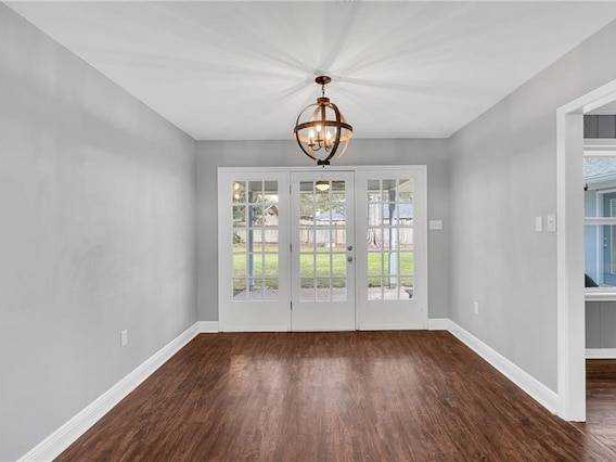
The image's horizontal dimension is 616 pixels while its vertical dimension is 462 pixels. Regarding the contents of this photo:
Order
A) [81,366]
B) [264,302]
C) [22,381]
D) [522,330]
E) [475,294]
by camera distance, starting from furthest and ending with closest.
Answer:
[264,302]
[475,294]
[522,330]
[81,366]
[22,381]

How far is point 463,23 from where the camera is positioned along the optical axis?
1.96 meters

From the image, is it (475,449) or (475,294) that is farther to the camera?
(475,294)

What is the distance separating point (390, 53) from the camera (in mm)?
2297

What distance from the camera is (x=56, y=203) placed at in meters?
2.20

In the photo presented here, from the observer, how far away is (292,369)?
3.31m

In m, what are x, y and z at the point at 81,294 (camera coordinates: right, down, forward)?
(-1.50, 0.42, 2.39)

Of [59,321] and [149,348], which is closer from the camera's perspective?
[59,321]

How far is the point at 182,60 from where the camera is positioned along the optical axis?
7.99 ft

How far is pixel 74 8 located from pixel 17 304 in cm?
158

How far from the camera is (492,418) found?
238 centimetres

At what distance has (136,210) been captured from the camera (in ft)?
10.3

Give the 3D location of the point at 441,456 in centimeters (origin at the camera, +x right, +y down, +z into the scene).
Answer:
(78, 131, 200)

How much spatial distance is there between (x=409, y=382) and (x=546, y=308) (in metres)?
1.23

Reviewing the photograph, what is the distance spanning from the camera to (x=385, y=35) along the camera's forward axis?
82.0 inches

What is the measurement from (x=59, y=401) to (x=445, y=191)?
4.31 meters

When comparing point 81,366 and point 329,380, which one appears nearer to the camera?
point 81,366

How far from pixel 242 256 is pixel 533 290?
3229mm

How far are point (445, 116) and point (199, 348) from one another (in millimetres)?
3672

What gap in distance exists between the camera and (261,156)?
4568mm

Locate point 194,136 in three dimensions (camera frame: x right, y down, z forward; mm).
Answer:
(-1391, -1170, 4382)

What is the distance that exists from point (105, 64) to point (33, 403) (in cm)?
218

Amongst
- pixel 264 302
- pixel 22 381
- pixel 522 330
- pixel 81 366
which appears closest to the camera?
pixel 22 381
